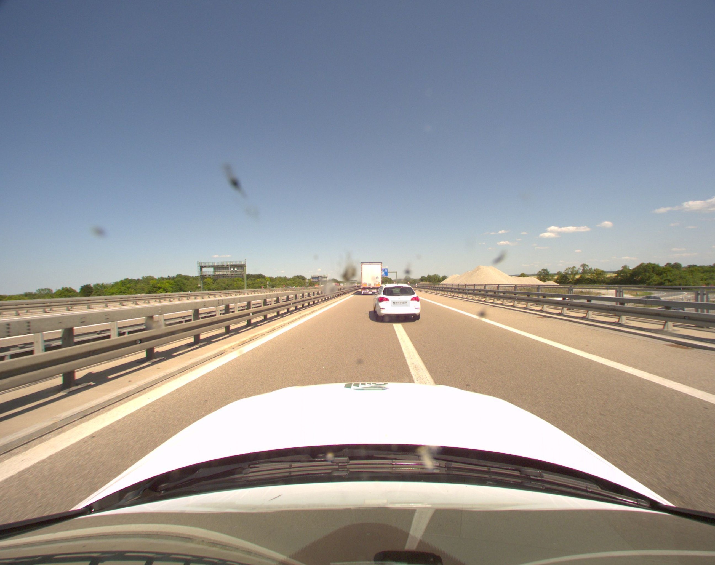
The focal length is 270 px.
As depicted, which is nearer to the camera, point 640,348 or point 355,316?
point 640,348

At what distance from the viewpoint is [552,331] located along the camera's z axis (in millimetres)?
7962

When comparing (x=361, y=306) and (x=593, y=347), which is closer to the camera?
(x=593, y=347)

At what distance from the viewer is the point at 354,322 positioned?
10346mm

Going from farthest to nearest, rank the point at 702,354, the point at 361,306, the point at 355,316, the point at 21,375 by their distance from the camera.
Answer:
the point at 361,306 > the point at 355,316 > the point at 702,354 > the point at 21,375

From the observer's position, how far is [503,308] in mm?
14565

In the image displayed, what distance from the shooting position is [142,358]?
5.32 m

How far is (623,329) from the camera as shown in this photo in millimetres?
7668

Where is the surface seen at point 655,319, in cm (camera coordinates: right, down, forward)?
(800, 102, 731)

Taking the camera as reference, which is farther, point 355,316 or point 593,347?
point 355,316

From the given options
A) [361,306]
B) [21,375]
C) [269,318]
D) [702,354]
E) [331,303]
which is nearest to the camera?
[21,375]

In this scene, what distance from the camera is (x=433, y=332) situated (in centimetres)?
805

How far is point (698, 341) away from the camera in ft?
19.8

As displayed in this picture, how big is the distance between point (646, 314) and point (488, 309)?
686 cm

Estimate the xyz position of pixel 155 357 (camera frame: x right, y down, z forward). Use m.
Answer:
(-4.06, 1.48, 5.26)

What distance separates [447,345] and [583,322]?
6.25 metres

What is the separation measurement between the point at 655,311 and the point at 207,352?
452 inches

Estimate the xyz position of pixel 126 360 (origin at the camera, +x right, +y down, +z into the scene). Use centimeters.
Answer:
(-464, 154, 526)

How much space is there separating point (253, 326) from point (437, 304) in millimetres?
12278

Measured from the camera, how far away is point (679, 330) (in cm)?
705

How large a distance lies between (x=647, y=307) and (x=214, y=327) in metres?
13.2

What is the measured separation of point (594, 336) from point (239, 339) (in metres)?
9.47

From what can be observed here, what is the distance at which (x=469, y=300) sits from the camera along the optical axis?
20.7 metres
